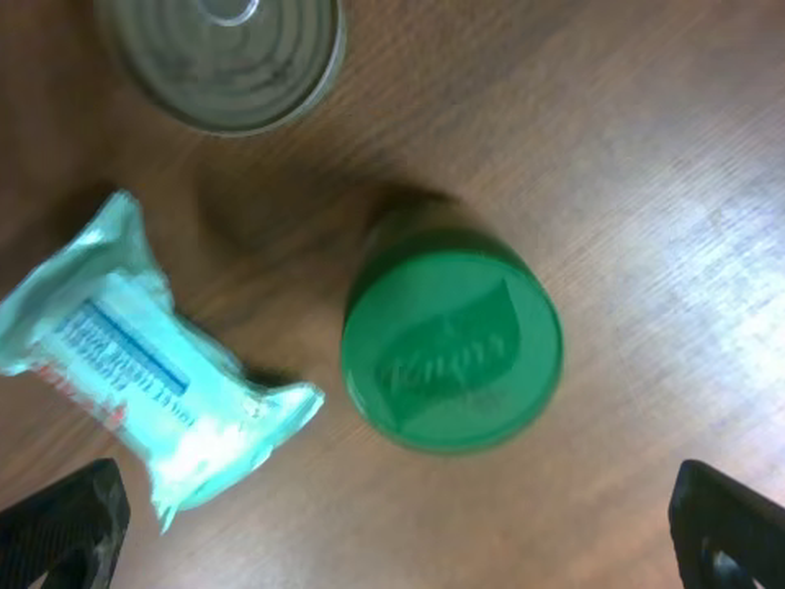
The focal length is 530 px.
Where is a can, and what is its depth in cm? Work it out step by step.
Pixel: (231, 62)
Edges: (121, 67), (339, 67)
Size in pixels = 339 - 121 = 218 px
Actual size: about 7.2 cm
Depth = focal length * actual size / size in pixels = 530 * 7.2 / 218 = 17.5 cm
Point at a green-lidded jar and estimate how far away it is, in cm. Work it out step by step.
Pixel: (452, 337)
Edges: (351, 295), (560, 371)
Size in pixels = sqrt((560 - 351)^2 + (371 - 295)^2) = 222 px
Actual size: about 6.5 cm
Depth = focal length * actual size / size in pixels = 530 * 6.5 / 222 = 15.5 cm
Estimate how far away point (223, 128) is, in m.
0.181
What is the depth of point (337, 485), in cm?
27.1
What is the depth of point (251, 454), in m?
0.226
